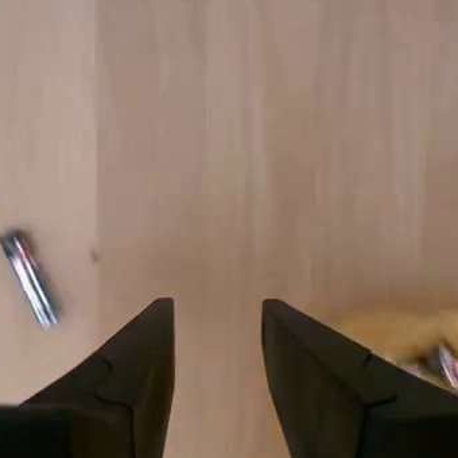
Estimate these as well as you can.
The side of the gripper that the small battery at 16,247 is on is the left.
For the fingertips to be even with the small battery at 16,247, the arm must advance 8 cm.
